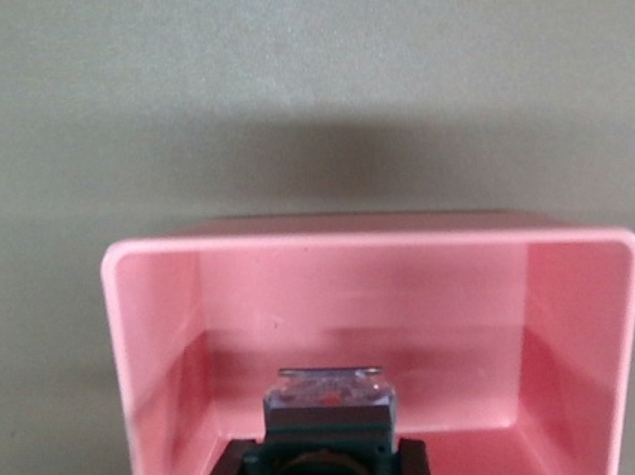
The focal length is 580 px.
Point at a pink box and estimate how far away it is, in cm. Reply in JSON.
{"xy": [493, 315], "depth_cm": 23.5}
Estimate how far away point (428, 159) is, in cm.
21.9
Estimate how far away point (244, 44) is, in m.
0.205
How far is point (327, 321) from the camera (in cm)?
23.1
